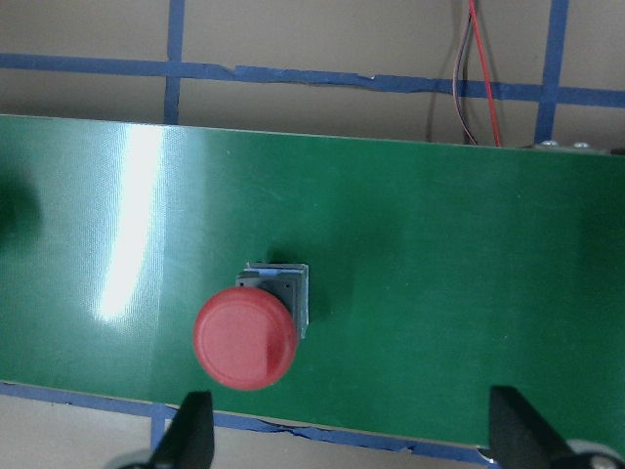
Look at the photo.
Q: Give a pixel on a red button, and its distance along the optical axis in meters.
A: (244, 337), 0.166 meters
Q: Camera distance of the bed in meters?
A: The camera can't see the bed from here.
